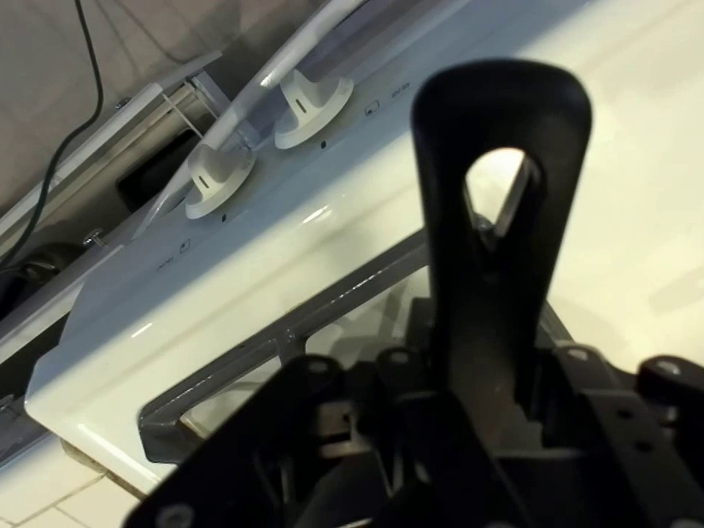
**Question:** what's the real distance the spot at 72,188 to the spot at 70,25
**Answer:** About 0.343 m apart.

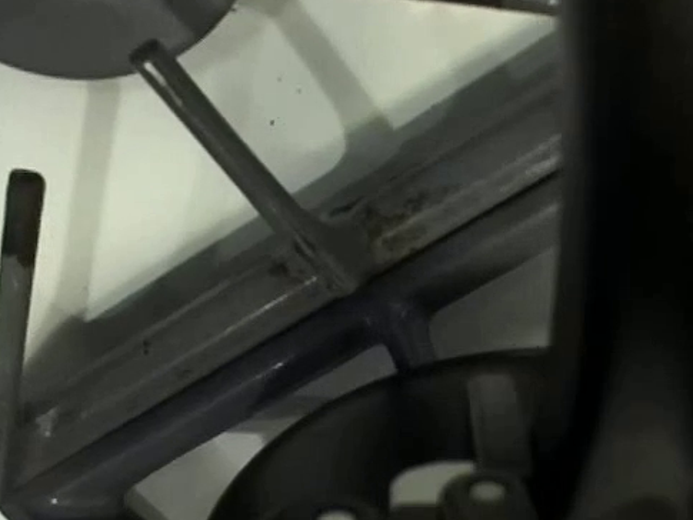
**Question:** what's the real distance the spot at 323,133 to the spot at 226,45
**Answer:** About 0.035 m apart.

